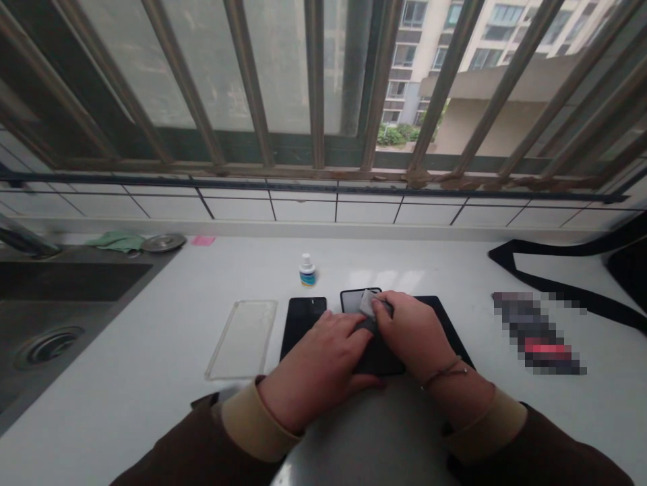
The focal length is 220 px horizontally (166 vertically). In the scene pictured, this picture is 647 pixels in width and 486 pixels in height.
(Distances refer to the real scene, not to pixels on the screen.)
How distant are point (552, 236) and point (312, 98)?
2.353 feet

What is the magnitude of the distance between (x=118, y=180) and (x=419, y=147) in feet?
2.02

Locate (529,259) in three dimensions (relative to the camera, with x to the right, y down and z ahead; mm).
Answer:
(476, 50, 461)

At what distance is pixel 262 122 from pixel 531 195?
596 mm

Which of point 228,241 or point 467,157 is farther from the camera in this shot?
point 228,241

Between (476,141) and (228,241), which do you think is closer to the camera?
(476,141)

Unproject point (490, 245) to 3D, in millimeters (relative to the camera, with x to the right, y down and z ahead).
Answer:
(432, 8, 523)

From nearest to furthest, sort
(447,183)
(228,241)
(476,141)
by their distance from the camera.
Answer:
1. (476,141)
2. (447,183)
3. (228,241)

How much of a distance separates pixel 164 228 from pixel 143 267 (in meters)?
0.14

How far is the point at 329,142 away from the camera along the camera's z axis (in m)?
0.55

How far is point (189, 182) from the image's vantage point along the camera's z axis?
1.558 ft

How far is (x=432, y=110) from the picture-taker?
0.35 m

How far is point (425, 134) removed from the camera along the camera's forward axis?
38.3 centimetres

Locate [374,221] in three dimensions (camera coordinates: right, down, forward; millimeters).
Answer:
(132, -72, 542)

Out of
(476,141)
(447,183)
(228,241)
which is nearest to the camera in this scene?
(476,141)

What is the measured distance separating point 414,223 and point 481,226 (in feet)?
0.59

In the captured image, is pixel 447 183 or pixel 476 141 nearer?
pixel 476 141

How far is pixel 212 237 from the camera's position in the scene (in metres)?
0.58

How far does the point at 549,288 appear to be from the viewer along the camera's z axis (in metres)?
0.43

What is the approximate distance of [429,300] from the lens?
1.293 feet

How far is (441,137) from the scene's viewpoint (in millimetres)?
2297

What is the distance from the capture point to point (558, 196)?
0.45 m

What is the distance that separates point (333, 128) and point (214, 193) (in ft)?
1.10
